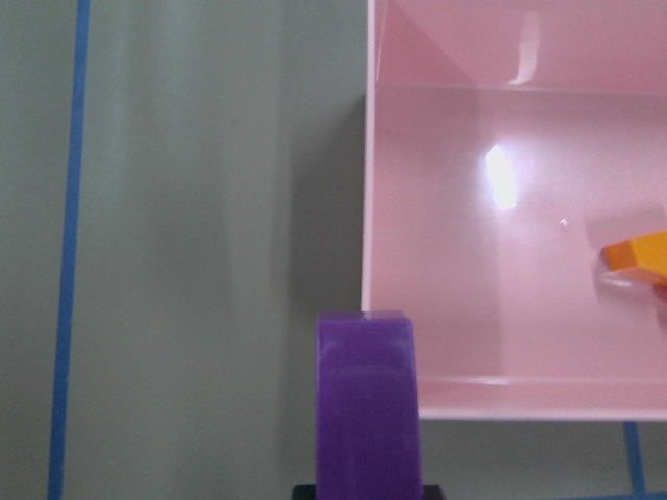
How much distance lies between the surface at 338,453 and the surface at 64,351, point to point (cm)? Format: JSON
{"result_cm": 27.8}
Out of the surface at 23,67 and the surface at 338,453, which is closer in? Format: JSON
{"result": "surface at 338,453"}
How much distance separates the camera from the surface at 173,106 (cm)? Format: JSON
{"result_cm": 36.4}
